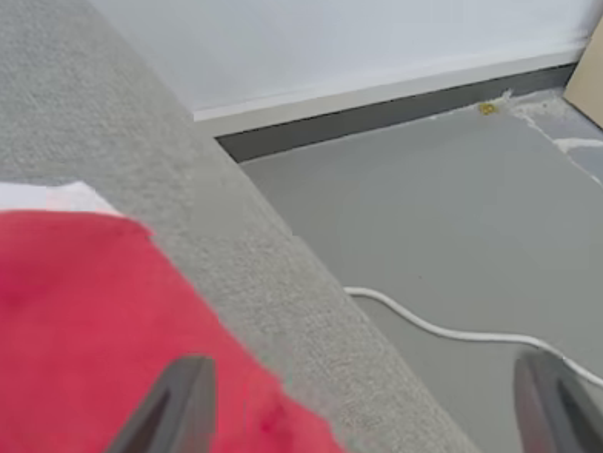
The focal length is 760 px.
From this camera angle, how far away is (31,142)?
0.255 meters

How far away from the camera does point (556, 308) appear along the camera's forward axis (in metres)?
0.696

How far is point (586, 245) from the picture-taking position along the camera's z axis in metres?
0.785

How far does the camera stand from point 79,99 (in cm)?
28.1

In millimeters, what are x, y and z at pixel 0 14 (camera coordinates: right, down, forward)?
(-110, -77, 311)

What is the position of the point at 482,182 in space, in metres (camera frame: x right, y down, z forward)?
(0.203, -0.049, 0.838)

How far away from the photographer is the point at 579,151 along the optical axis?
3.072 feet

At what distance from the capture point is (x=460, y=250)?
0.737 meters

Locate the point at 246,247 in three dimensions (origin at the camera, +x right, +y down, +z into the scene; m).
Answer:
(-0.017, 0.007, 0.250)

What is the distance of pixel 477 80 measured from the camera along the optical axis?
0.923m

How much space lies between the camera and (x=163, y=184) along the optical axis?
26.0 cm

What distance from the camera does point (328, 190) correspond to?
76.9cm

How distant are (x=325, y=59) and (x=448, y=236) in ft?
0.706
